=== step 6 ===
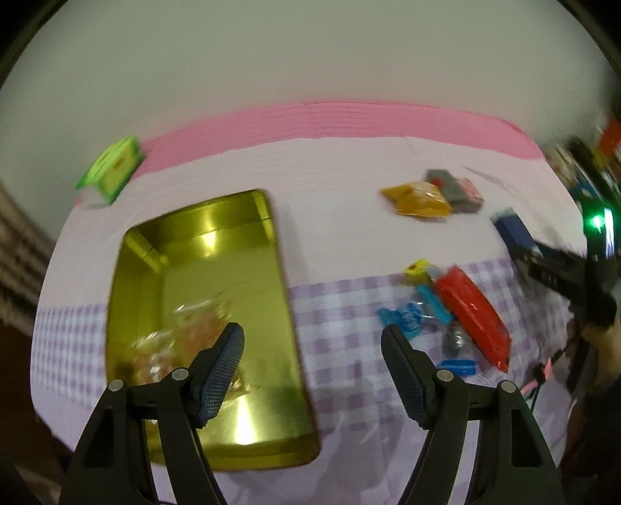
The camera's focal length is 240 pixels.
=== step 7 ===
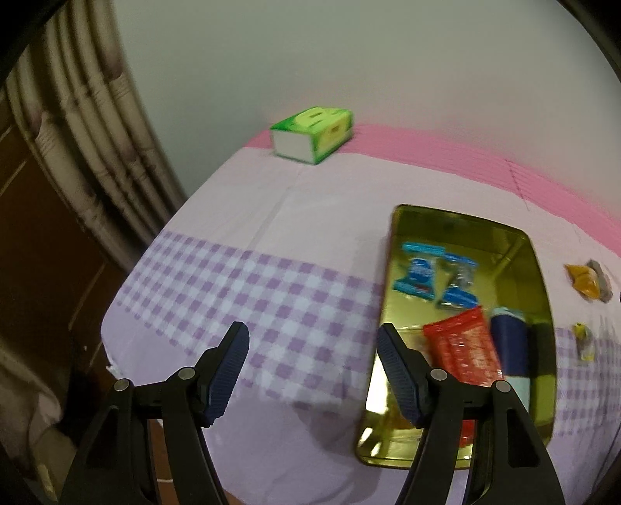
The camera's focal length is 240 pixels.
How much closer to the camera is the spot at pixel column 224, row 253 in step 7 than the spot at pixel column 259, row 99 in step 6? 11.1 centimeters
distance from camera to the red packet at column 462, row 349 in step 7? about 15.0 centimeters
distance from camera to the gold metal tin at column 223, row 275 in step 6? about 22.7 centimeters
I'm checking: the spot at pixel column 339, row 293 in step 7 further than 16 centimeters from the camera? yes
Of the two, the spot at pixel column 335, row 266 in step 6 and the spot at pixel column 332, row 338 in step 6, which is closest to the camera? the spot at pixel column 332, row 338 in step 6
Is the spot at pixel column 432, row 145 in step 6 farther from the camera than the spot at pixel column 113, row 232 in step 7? no
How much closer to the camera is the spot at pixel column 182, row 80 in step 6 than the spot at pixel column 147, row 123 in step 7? 30.8 centimeters
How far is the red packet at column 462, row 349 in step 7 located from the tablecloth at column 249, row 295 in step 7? about 20.4 centimeters
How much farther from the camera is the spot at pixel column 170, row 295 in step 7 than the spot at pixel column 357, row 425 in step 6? 9.1 centimeters
